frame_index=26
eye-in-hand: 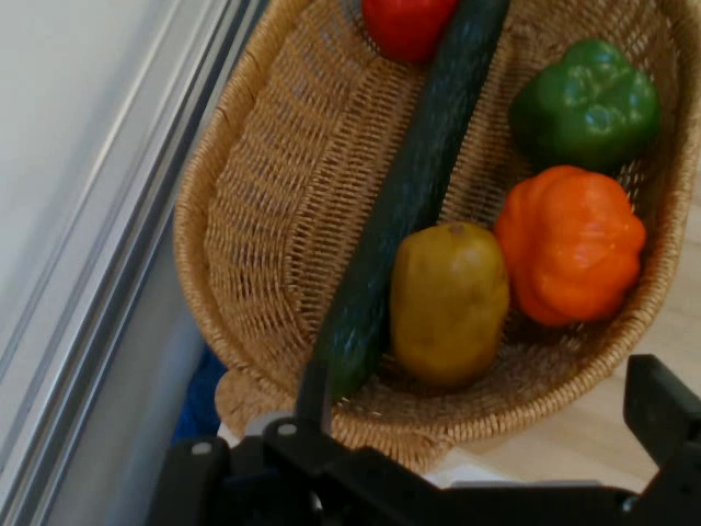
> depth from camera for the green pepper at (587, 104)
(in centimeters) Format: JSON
{"estimate_cm": 34.8}
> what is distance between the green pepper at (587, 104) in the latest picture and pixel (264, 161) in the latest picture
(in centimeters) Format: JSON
{"estimate_cm": 19.9}
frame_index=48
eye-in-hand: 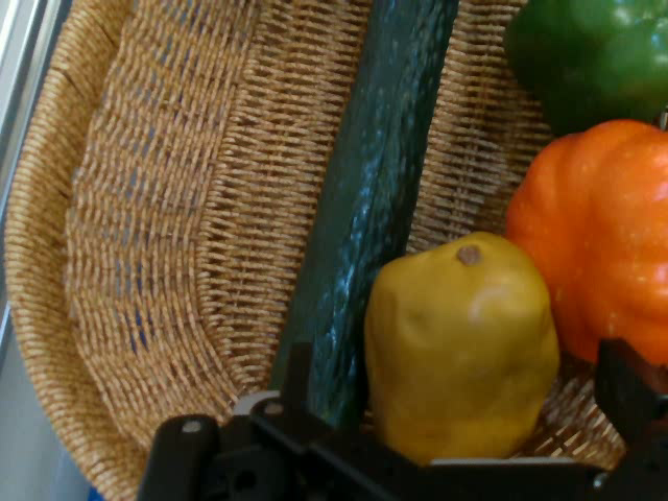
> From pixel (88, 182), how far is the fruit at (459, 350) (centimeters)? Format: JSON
{"estimate_cm": 15.9}
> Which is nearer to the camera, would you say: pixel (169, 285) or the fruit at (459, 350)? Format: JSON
{"estimate": "fruit at (459, 350)"}
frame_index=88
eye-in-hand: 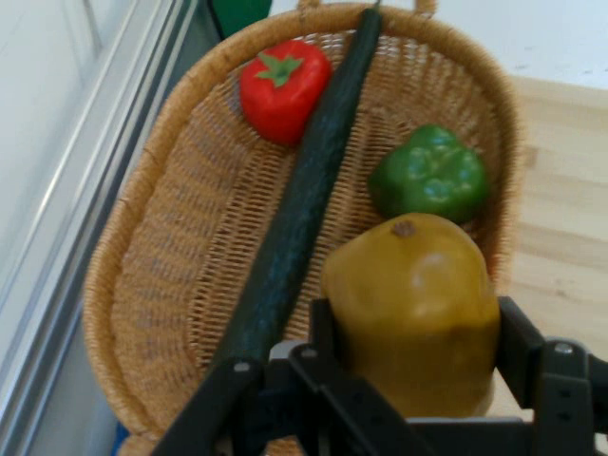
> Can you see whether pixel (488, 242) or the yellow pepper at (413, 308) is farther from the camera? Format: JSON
{"estimate": "pixel (488, 242)"}
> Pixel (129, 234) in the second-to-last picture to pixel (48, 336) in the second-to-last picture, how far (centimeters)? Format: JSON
{"estimate_cm": 6.4}
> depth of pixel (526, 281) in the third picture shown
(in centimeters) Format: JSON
{"estimate_cm": 40.8}
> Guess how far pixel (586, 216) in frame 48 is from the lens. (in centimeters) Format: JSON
{"estimate_cm": 20.3}
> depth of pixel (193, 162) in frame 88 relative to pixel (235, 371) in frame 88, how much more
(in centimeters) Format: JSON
{"estimate_cm": 33.2}
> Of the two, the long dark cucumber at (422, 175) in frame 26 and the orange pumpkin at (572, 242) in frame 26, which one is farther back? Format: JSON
{"estimate": "long dark cucumber"}
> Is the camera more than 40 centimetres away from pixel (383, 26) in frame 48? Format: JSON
{"estimate": false}
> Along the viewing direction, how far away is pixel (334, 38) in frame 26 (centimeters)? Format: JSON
{"estimate_cm": 46.8}
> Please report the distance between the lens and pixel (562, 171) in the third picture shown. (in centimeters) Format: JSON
{"estimate_cm": 44.5}
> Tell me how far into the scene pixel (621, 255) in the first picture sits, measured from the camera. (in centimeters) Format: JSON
{"estimate_cm": 32.1}
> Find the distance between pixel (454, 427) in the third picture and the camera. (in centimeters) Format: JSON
{"estimate_cm": 11.0}
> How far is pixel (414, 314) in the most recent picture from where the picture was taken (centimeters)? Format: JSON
{"estimate_cm": 15.8}
